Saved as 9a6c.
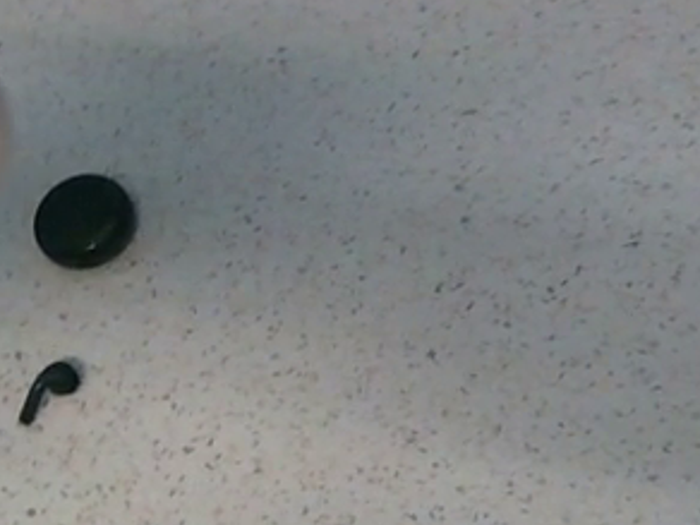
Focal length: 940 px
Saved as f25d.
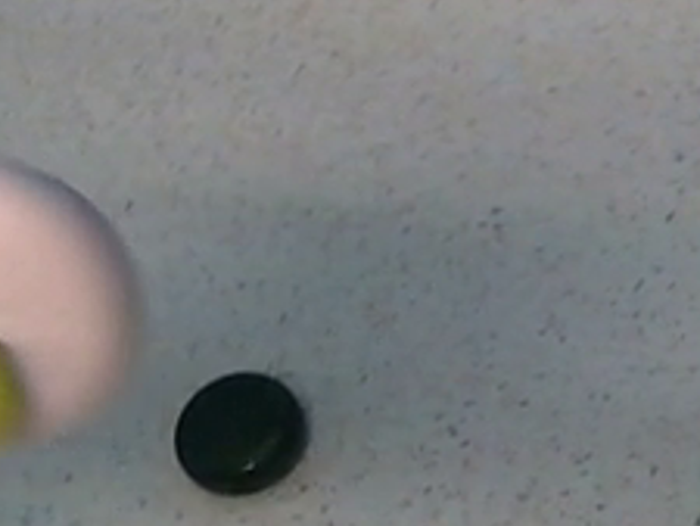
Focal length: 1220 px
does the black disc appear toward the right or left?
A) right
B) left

B

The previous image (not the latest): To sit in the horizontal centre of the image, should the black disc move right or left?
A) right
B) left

A

